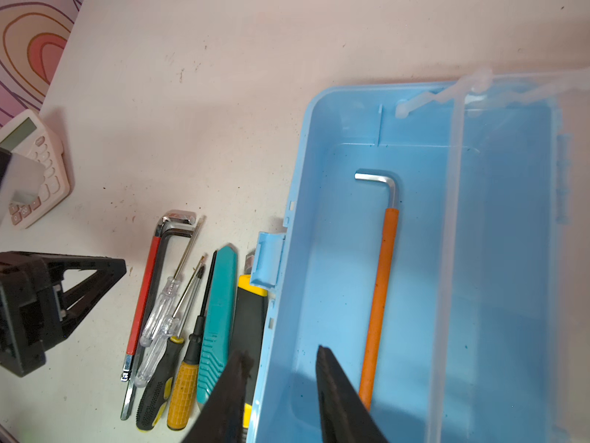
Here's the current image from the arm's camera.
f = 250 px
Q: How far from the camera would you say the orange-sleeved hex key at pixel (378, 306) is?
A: 8 in
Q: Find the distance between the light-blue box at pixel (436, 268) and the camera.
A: 9 in
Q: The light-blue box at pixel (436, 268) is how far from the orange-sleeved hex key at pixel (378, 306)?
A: 2 in
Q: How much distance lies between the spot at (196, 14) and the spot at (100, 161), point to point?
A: 10 in
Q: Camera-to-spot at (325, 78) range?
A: 11 in
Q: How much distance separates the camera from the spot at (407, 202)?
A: 9 in
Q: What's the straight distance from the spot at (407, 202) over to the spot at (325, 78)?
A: 6 in
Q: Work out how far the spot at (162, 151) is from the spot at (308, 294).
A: 10 in
